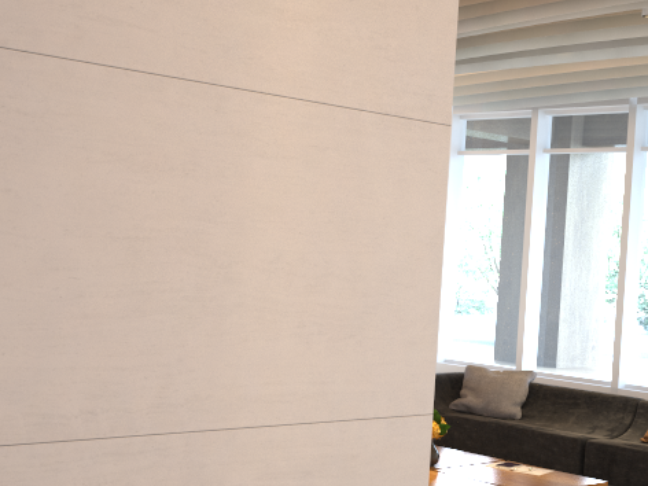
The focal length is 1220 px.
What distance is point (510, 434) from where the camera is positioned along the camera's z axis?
30.8ft

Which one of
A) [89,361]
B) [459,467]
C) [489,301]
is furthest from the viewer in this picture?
[489,301]

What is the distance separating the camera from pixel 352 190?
2.44 meters

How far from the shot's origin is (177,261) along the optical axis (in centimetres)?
214

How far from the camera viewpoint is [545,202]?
15345mm

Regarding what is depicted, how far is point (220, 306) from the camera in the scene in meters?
2.21

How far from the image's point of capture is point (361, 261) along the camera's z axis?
2.47 meters

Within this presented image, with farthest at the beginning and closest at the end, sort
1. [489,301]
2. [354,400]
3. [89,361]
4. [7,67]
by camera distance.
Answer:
1. [489,301]
2. [354,400]
3. [89,361]
4. [7,67]

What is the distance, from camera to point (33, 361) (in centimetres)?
195

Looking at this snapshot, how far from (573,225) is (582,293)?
838 mm

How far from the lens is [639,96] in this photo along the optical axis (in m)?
13.6

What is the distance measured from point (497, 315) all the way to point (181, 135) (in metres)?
13.9

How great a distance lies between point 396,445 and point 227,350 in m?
0.52

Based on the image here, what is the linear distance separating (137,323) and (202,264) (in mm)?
171

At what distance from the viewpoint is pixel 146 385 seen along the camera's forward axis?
210 centimetres

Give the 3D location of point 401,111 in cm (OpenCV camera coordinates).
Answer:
(16, -27, 253)

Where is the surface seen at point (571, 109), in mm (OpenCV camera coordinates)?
(3023, -1631, 15010)

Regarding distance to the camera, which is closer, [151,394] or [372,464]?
[151,394]

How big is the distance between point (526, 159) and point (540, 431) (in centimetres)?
690

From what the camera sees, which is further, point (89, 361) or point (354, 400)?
point (354, 400)

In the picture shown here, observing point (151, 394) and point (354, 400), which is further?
point (354, 400)

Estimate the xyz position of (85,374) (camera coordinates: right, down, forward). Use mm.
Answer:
(-397, 219, 2016)

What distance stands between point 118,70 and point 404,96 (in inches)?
28.0
